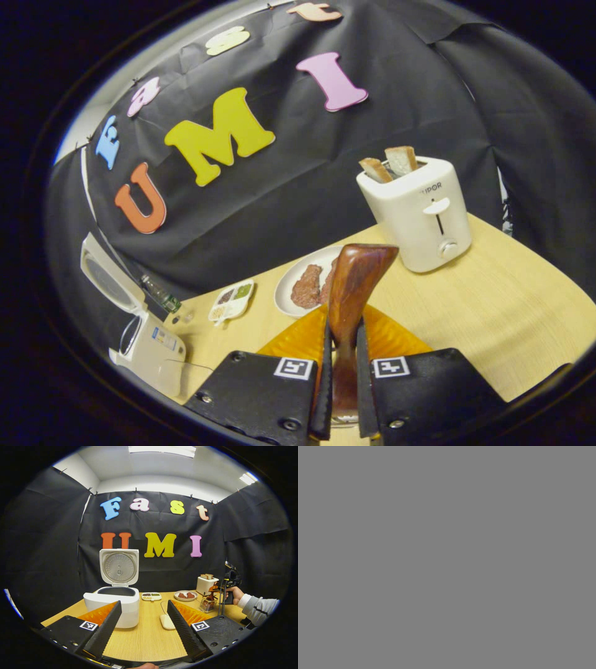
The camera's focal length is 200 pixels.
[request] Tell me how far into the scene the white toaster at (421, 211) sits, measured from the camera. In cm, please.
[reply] 20.3 centimeters.
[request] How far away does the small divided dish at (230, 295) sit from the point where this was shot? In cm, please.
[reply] 51.7 centimeters.
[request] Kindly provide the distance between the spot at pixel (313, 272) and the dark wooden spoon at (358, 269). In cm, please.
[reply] 34.5 centimeters.
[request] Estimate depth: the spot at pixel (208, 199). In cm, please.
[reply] 73.3 centimeters.
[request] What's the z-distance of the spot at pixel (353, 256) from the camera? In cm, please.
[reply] 8.5 centimeters.
